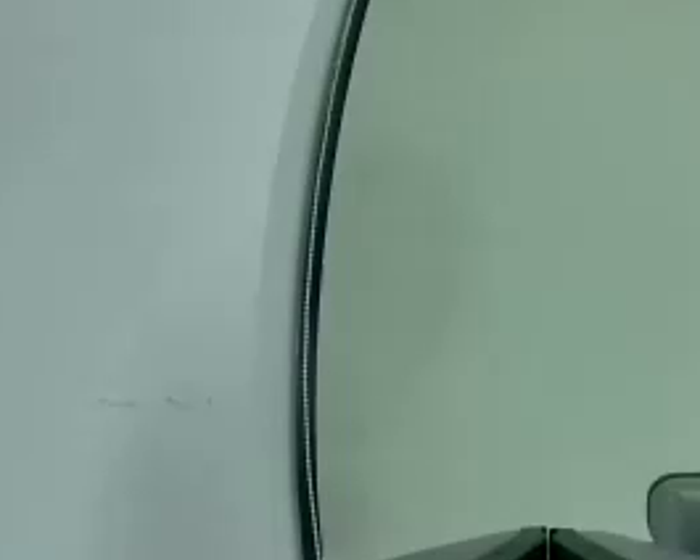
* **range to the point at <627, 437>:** 18.0 inches
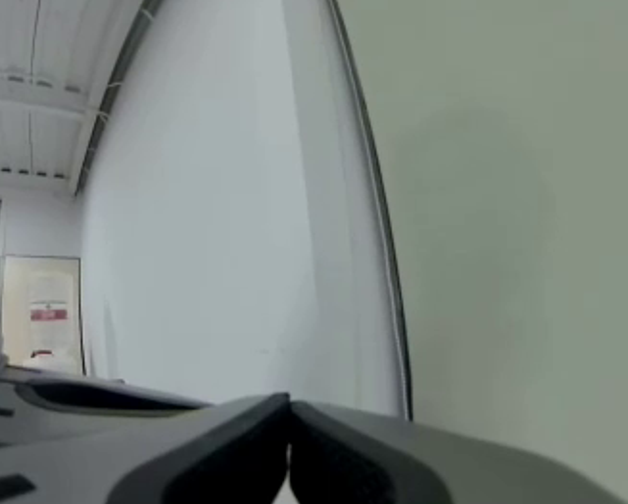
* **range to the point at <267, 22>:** 16.6 inches
